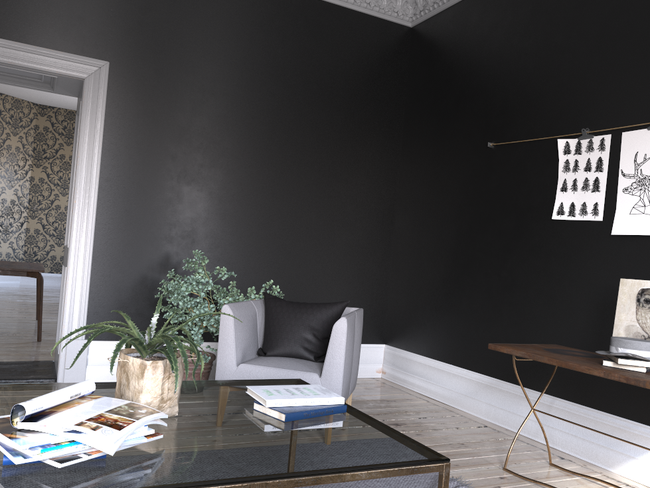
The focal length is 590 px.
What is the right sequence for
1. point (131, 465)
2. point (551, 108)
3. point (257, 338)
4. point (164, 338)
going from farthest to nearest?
point (551, 108)
point (257, 338)
point (164, 338)
point (131, 465)

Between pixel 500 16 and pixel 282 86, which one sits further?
pixel 282 86

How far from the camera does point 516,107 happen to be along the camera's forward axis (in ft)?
14.9

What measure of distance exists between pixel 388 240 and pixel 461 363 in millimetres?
1541

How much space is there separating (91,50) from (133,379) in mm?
3595

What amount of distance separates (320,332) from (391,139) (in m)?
2.72

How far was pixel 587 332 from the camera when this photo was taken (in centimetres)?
377

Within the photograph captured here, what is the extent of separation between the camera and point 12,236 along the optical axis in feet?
40.3

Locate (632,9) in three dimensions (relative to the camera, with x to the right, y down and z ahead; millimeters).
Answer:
(1928, -1469, 3703)

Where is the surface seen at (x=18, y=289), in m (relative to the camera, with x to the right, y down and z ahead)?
(-6.22, 0.92, 11.99)

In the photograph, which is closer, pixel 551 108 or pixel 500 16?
pixel 551 108

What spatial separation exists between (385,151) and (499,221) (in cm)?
165

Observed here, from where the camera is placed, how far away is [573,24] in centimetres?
411

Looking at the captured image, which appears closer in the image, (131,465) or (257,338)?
(131,465)

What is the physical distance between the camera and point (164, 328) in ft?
6.52

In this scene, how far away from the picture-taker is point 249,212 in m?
5.22

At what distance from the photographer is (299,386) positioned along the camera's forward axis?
89.9 inches

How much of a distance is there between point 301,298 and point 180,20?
261cm

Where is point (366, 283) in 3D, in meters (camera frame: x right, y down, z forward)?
(0.40, 0.39, 5.77)

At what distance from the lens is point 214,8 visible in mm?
5064

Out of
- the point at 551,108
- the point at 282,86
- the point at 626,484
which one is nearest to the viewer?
the point at 626,484

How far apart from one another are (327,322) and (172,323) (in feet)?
4.83

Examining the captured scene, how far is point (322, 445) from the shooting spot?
5.73ft
